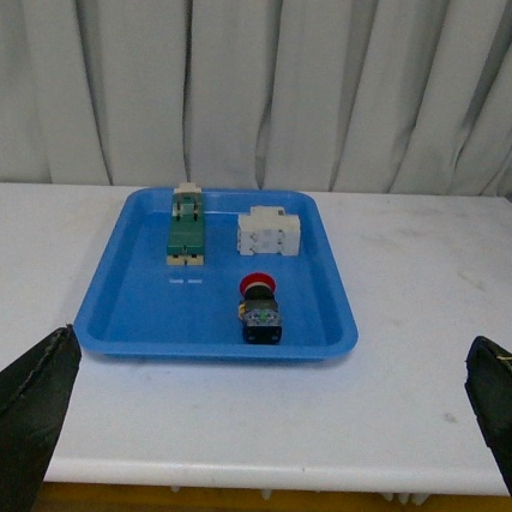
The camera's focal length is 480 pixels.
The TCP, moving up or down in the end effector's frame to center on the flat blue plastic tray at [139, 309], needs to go 261 mm down.
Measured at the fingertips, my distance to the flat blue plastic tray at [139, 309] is 429 mm.
